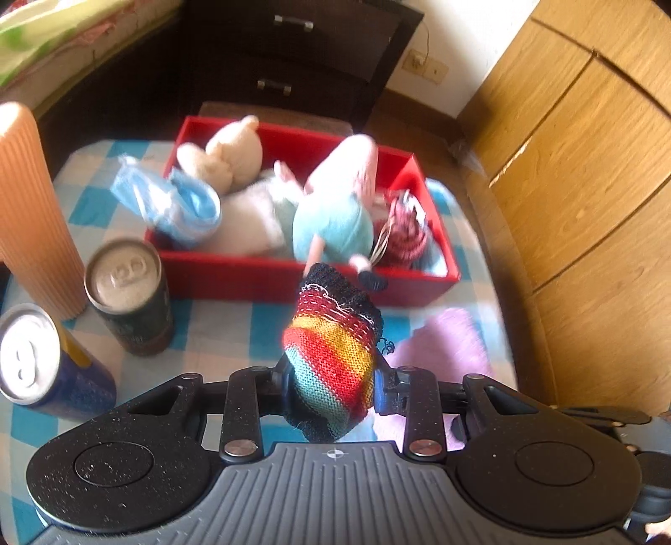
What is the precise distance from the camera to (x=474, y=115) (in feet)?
3.27

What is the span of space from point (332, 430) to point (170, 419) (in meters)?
0.07

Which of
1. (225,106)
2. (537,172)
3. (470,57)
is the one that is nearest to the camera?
(225,106)

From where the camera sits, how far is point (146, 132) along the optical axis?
0.57 m

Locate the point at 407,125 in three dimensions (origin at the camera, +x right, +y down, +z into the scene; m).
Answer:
(0.292, -0.636, 1.129)

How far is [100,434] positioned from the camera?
0.05 metres

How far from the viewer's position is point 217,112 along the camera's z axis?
0.43 metres

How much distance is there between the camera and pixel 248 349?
10.21 inches

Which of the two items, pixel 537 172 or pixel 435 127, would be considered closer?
pixel 537 172

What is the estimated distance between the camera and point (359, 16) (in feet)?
1.66

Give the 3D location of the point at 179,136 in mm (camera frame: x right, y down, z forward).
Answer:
(-155, -148, 261)

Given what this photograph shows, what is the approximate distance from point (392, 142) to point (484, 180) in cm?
34.7

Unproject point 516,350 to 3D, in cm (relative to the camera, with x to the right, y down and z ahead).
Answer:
(47.6, 17.4, 71.2)

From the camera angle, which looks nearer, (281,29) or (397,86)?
(281,29)

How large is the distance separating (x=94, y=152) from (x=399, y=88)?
1.10 metres

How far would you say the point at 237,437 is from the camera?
64mm

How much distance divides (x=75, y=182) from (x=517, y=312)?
943mm

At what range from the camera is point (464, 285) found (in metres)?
0.39

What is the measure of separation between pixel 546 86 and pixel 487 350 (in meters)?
0.85

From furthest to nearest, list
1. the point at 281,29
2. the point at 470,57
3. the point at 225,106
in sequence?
1. the point at 470,57
2. the point at 281,29
3. the point at 225,106

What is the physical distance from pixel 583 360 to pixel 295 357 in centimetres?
68.8

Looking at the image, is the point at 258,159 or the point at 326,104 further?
the point at 326,104

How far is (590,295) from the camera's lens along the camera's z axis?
1.696 ft
